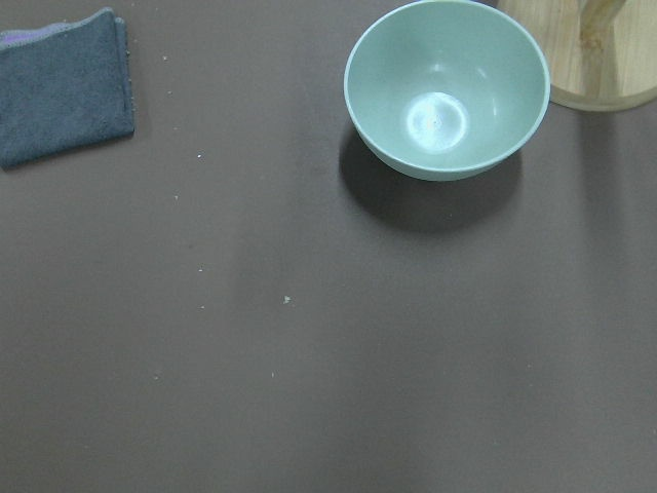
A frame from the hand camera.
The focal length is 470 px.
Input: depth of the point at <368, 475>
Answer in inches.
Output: approx. 12.0 in
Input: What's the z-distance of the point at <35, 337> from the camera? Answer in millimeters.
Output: approx. 352 mm
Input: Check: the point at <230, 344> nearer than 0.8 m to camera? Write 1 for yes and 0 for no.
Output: 1
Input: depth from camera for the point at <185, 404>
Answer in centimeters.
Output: approx. 32.9 cm
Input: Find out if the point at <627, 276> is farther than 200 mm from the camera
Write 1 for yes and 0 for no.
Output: 1
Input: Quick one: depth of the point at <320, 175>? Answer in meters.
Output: approx. 0.366 m
